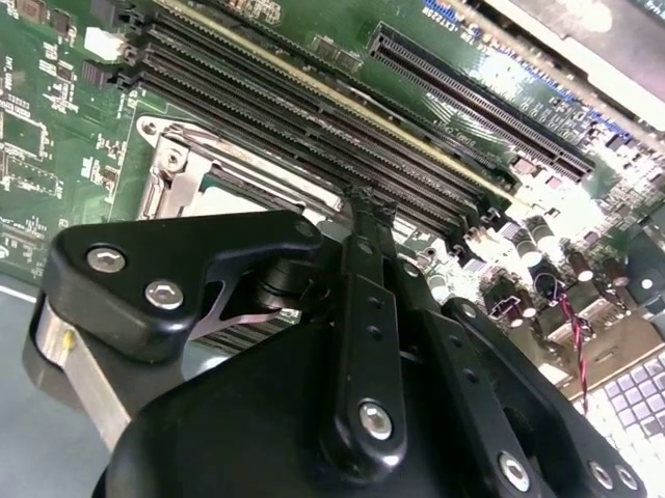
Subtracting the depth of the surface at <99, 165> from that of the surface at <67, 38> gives -2.9 centimeters.
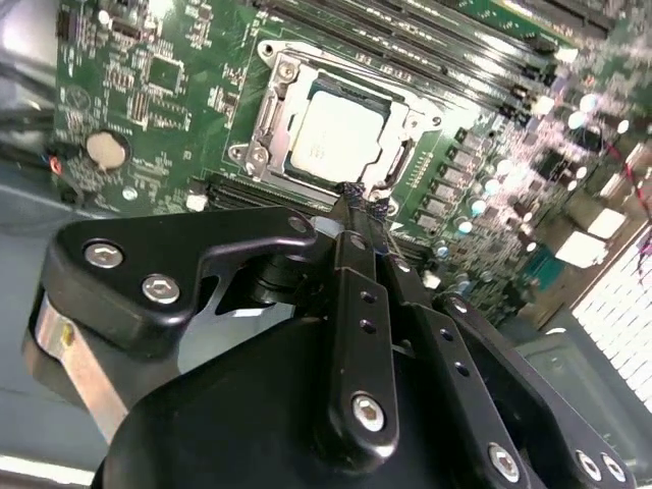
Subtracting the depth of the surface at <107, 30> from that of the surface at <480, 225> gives 5.6 centimeters.
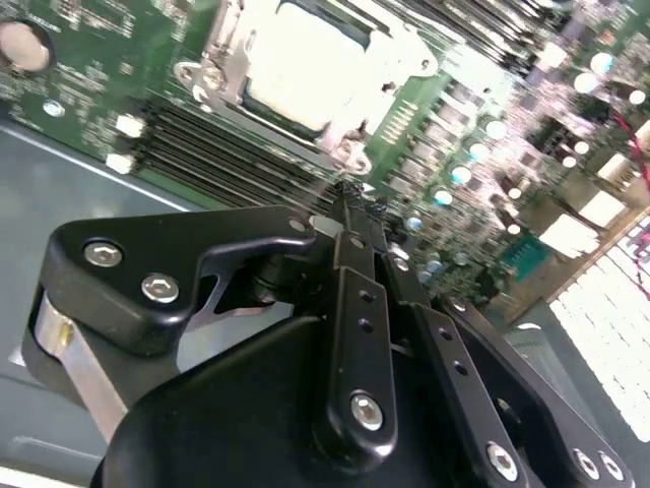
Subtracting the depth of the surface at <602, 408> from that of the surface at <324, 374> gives -9.3 centimeters.
